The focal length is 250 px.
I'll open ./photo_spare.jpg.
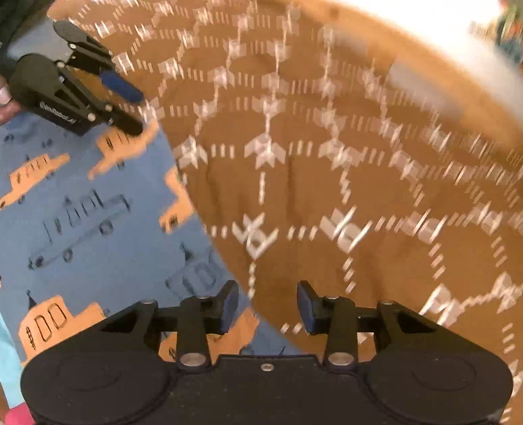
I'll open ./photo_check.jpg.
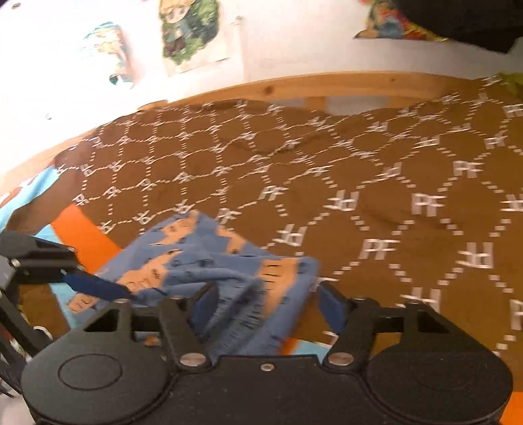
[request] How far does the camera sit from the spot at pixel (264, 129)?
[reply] Approximately 503 millimeters
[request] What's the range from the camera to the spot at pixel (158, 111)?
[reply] Approximately 590 millimeters
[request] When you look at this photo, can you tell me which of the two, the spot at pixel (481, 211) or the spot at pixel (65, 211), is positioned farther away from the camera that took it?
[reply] The spot at pixel (65, 211)
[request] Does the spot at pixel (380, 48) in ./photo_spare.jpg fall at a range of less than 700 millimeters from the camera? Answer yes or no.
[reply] Yes
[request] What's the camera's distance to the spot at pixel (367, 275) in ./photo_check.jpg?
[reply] Approximately 204 millimeters
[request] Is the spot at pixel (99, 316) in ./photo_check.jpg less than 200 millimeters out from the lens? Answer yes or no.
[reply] Yes
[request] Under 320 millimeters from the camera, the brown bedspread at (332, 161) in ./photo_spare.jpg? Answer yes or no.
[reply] Yes
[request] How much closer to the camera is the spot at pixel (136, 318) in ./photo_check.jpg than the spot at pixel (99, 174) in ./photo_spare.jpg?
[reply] 122 millimeters
